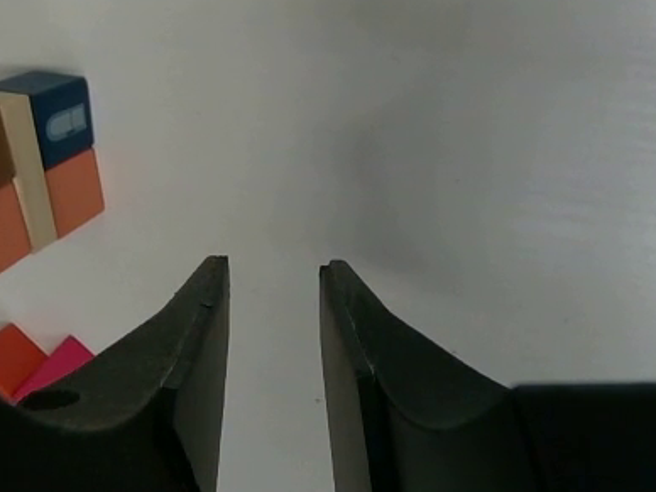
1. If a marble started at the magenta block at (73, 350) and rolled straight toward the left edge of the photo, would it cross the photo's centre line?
No.
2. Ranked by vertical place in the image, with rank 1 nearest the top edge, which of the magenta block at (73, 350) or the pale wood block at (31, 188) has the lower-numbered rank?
The pale wood block.
